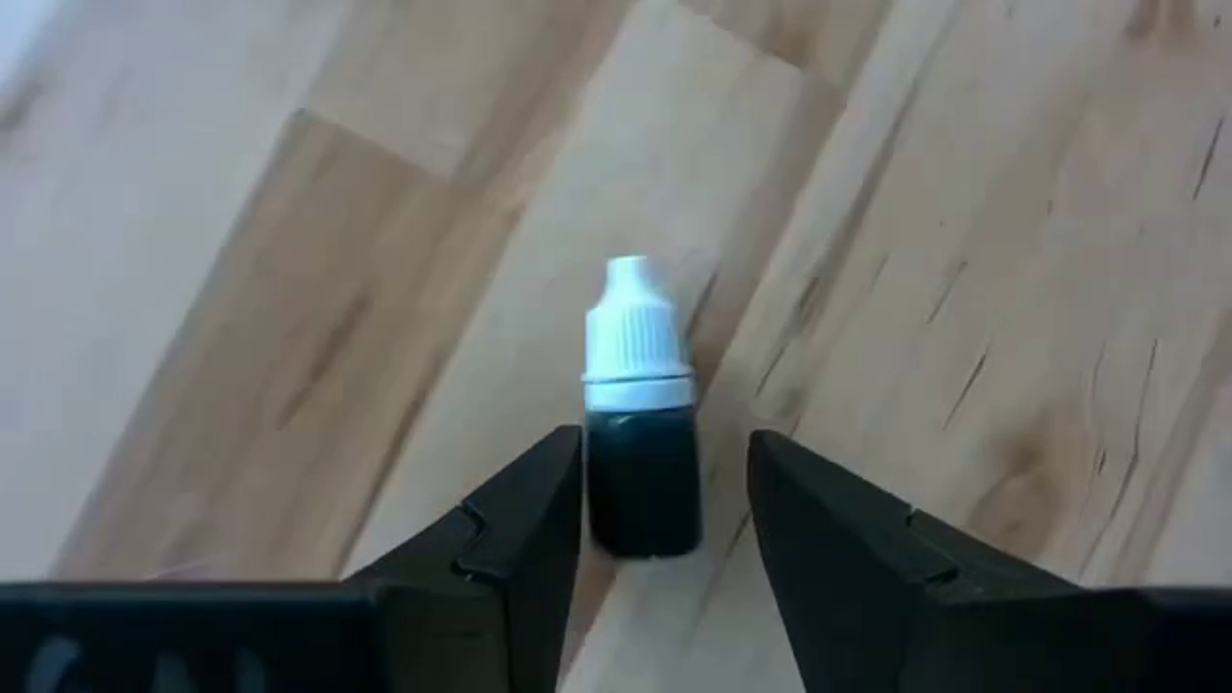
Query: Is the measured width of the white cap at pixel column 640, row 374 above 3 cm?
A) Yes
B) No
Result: B
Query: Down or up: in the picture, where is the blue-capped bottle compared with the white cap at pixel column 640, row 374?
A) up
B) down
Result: B
